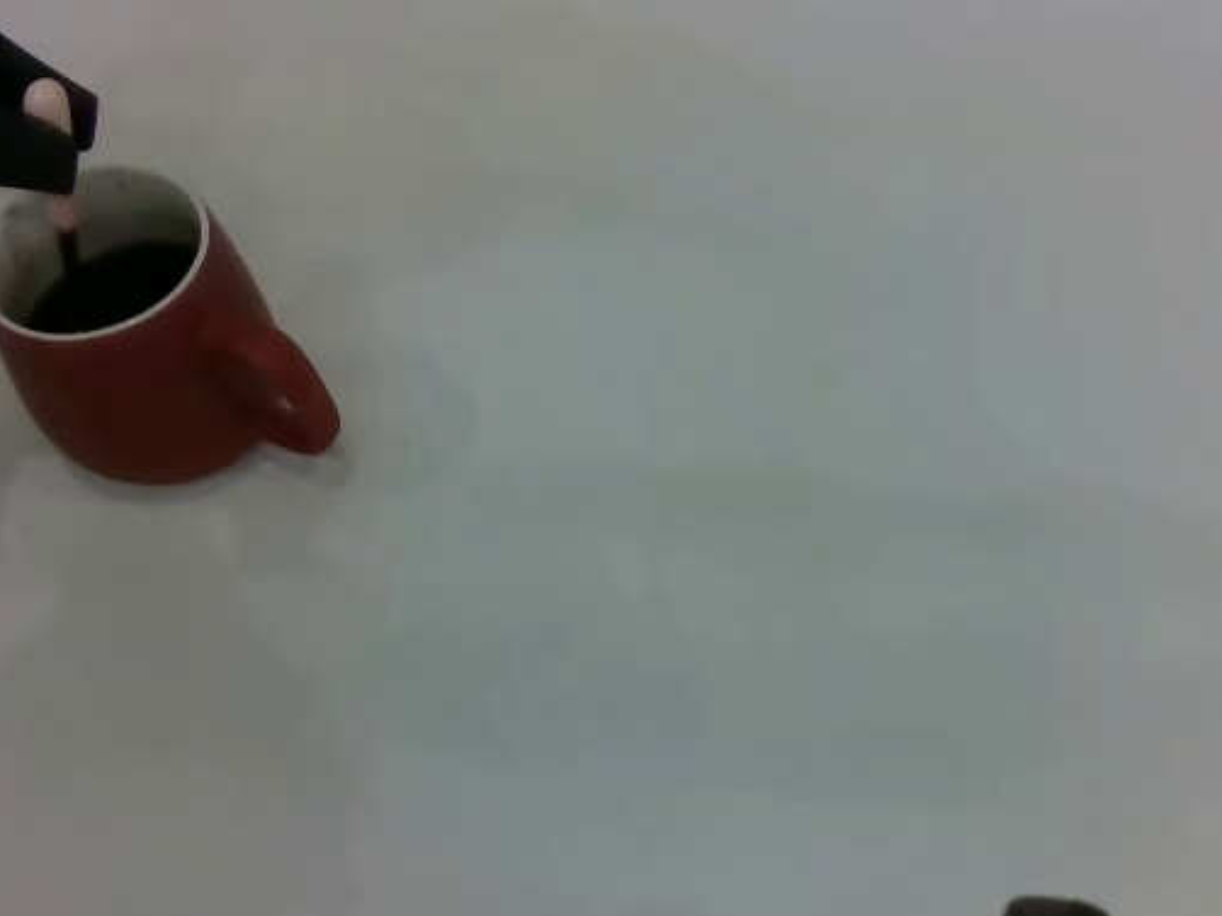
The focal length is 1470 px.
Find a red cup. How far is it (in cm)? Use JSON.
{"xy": [134, 365], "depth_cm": 52.5}
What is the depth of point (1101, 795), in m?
0.51
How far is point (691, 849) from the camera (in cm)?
50.2
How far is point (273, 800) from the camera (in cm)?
51.5
